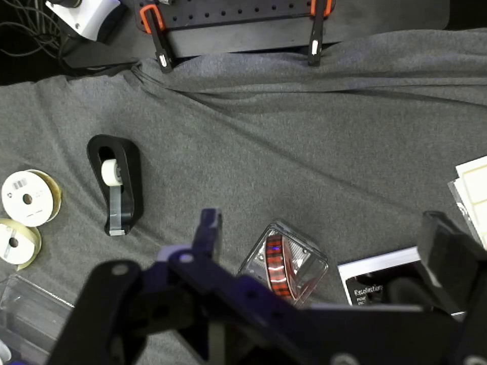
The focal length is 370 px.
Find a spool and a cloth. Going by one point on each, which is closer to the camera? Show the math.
Spool: pixel (30, 190), depth ≈ 65.5 cm
Cloth: pixel (323, 147), depth ≈ 59.0 cm
Comparison: 59.0 < 65.5
Closer: cloth
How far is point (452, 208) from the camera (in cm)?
58.1
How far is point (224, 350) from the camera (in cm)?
9.9
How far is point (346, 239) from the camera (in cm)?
61.3
